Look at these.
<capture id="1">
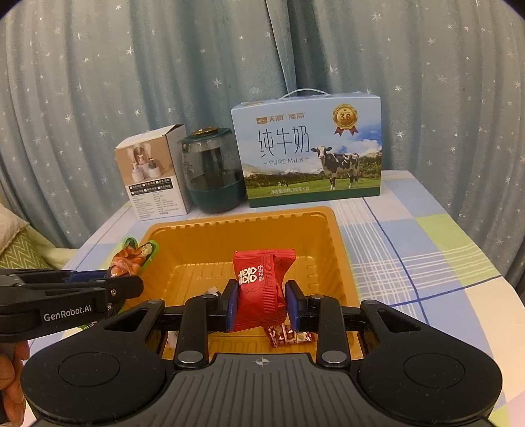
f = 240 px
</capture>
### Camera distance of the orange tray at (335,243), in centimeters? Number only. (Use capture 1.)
26.3

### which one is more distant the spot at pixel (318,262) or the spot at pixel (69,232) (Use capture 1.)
spot at pixel (69,232)

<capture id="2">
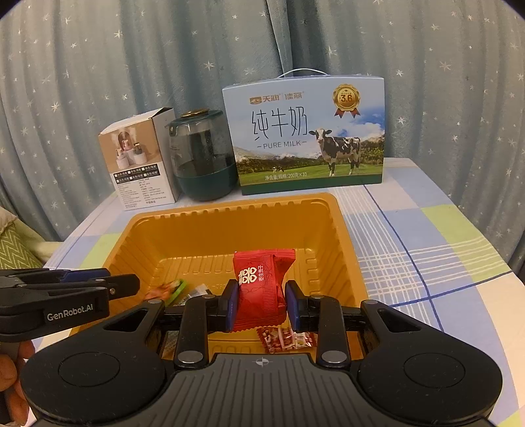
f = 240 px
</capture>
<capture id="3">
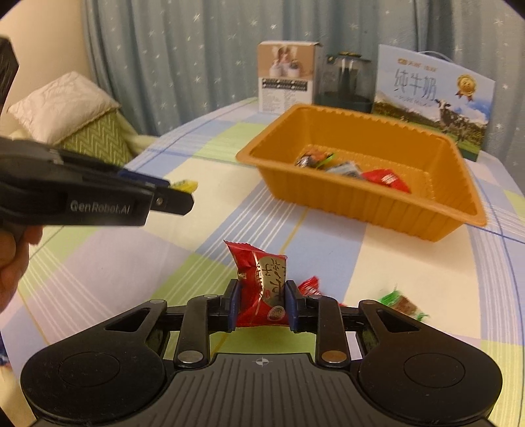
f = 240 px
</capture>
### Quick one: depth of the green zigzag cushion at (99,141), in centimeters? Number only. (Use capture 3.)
82.9

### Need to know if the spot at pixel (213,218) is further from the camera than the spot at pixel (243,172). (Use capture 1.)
No.

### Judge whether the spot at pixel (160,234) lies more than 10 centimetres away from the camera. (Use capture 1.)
Yes.

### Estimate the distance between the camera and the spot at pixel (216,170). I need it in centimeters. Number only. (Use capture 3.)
35.4

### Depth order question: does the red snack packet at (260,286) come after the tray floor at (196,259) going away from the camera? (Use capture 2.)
No.

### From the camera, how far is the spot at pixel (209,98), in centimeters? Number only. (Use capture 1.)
63.2

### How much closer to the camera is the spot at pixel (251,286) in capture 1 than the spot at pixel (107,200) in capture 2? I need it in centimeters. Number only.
41.7

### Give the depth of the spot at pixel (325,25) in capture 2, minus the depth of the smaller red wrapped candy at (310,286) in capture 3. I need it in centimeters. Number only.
20.5

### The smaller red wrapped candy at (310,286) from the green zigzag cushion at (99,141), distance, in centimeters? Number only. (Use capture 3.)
105.6

